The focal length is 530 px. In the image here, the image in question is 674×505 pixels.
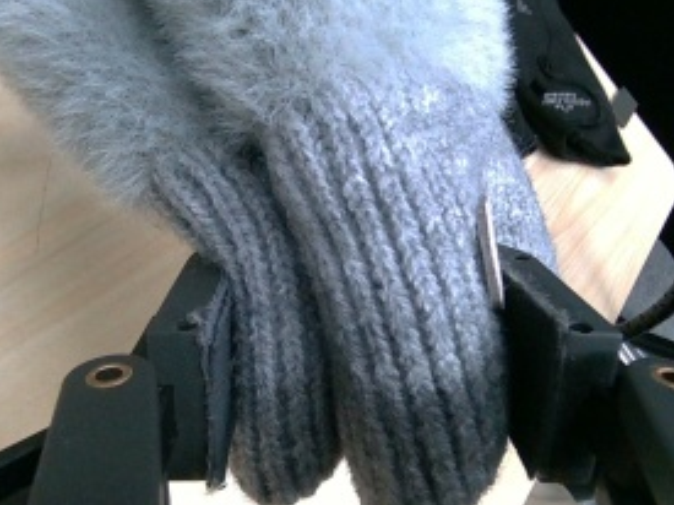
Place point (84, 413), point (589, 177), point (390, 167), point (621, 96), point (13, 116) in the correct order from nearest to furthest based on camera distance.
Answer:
point (84, 413)
point (390, 167)
point (13, 116)
point (589, 177)
point (621, 96)

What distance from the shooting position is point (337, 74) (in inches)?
3.26

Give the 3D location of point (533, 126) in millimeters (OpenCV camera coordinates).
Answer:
(129, -84, 358)

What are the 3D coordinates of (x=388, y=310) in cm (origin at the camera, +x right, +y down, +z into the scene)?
(0.7, 0.8, 7.8)

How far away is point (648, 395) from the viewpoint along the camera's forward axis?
0.213 ft

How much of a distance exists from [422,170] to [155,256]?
5.65 inches

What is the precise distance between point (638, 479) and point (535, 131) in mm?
326

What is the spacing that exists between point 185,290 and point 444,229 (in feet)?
0.134

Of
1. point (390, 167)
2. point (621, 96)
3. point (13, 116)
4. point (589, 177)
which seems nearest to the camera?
point (390, 167)

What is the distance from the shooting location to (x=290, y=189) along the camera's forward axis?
0.081 m

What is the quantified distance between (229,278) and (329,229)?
19 mm

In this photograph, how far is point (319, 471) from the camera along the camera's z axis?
86 millimetres

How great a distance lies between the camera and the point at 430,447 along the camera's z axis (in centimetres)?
7.8

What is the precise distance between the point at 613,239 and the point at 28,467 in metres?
0.381

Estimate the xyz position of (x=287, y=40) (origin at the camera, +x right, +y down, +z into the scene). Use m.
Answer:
(-0.008, -0.033, 0.083)

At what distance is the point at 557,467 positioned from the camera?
0.077m

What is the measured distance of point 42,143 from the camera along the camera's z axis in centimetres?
19.1

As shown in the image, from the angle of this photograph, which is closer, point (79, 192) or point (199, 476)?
point (199, 476)

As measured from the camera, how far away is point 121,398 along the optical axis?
0.062 metres

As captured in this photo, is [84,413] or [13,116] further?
[13,116]

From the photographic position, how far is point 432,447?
0.078 m

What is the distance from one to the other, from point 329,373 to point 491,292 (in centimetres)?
2.8

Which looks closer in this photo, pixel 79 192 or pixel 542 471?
pixel 542 471
